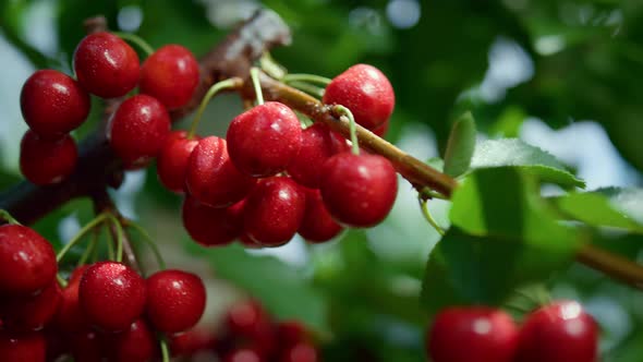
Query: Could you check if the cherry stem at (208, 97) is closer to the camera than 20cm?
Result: no
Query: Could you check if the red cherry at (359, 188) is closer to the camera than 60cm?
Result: yes
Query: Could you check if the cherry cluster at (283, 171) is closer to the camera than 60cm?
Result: yes
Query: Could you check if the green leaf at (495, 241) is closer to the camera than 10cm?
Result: no
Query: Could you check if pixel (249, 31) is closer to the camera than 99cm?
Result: yes
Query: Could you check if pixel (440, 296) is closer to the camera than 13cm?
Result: no
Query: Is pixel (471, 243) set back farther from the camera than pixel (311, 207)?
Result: no
